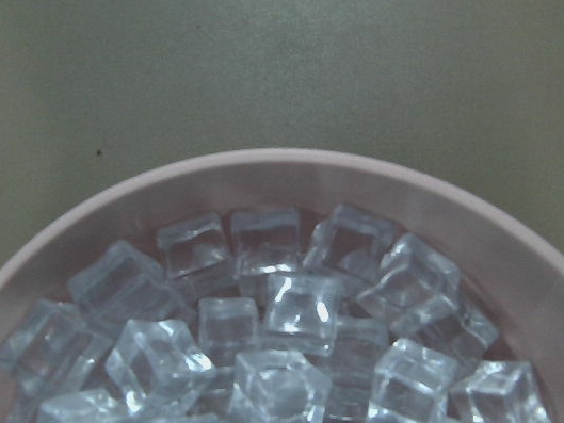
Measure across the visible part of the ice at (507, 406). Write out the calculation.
Physical span ~ 2.9 cm
Edge pixels: (463, 422), (540, 396)
Apparent span = sqrt((540 - 463)**2 + (422 - 396)**2) = 81 px
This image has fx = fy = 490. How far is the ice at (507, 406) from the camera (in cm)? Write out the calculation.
Depth = focal length * physical span / apparent span = 490 * 2.9 / 81 = 17.5 cm
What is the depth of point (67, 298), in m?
0.20
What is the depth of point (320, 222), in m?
0.20
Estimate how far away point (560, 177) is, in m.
0.21
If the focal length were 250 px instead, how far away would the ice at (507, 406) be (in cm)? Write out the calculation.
Depth = focal length * physical span / apparent span = 250 * 2.9 / 81 = 9.0 cm
